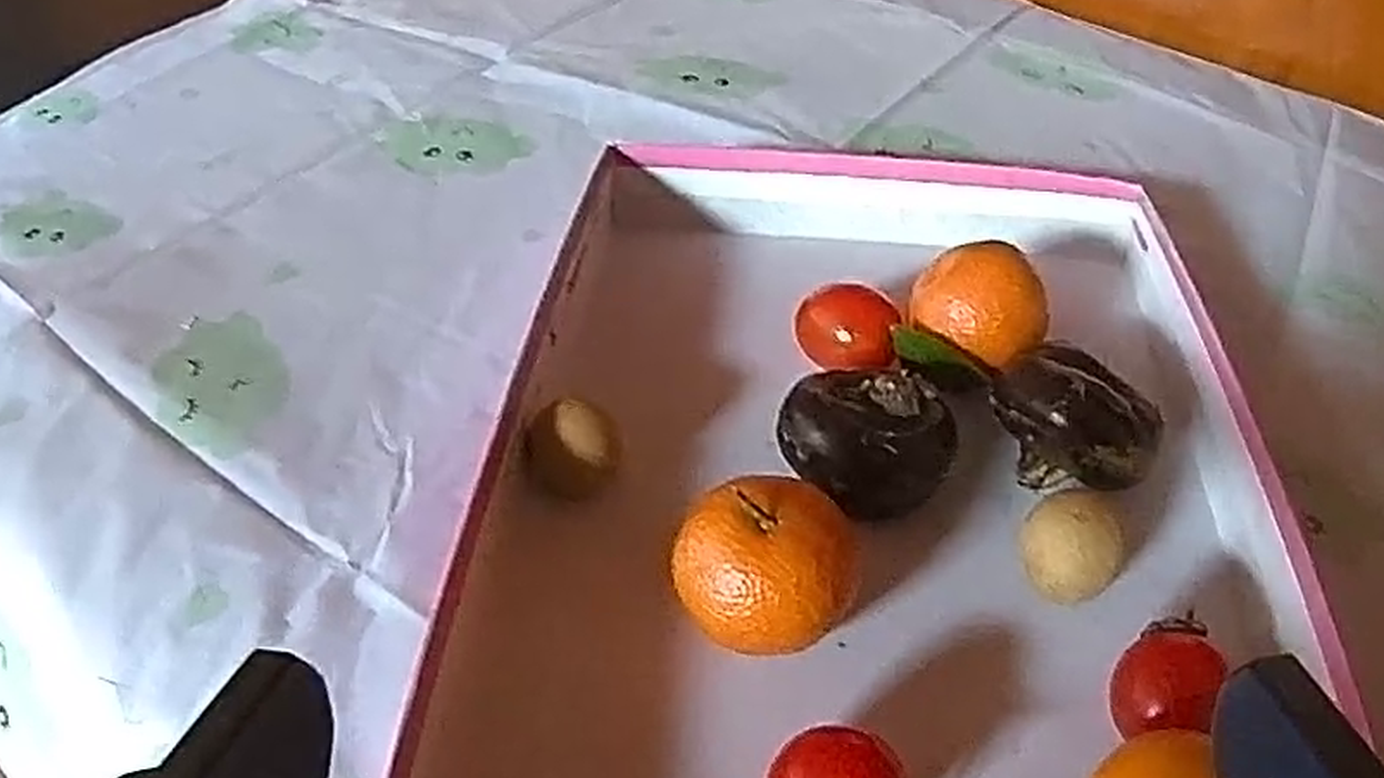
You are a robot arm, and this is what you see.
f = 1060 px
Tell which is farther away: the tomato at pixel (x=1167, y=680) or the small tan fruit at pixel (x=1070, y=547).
the small tan fruit
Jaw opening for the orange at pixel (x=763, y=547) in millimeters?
38 mm
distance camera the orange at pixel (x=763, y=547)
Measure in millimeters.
209 mm
